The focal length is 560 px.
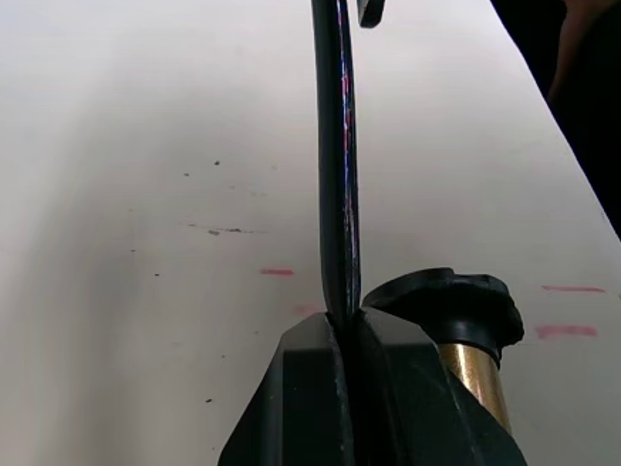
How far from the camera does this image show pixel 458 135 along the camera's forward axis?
0.924 feet

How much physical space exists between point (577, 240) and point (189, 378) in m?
0.162

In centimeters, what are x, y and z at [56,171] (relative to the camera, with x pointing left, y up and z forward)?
(10.9, 2.6, 23.8)

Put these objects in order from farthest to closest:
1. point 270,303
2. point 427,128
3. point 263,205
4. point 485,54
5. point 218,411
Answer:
point 485,54
point 427,128
point 263,205
point 270,303
point 218,411

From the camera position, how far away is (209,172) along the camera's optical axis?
24.2 centimetres

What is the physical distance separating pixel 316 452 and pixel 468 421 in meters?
0.018

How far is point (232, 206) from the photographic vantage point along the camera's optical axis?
0.225 m

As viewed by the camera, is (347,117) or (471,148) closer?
(347,117)

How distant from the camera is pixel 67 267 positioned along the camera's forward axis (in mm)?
193

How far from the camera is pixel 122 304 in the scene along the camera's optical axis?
0.181 meters

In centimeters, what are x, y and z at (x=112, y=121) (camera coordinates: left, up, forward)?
(9.5, 5.3, 27.1)

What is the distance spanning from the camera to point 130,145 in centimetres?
25.5

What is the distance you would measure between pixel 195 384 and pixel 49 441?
0.041m

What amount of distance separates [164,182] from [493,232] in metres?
0.136

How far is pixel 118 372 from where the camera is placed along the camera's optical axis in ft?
0.527

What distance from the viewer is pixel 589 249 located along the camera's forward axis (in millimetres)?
225

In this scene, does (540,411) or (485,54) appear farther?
(485,54)

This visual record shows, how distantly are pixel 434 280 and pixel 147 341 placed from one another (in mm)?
88

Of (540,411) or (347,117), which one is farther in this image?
(540,411)

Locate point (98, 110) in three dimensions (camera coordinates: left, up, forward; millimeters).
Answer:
(105, 60, 279)

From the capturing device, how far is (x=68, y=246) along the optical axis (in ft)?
0.662

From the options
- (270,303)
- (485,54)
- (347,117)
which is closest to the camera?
(347,117)

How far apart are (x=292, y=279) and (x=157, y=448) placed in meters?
0.075
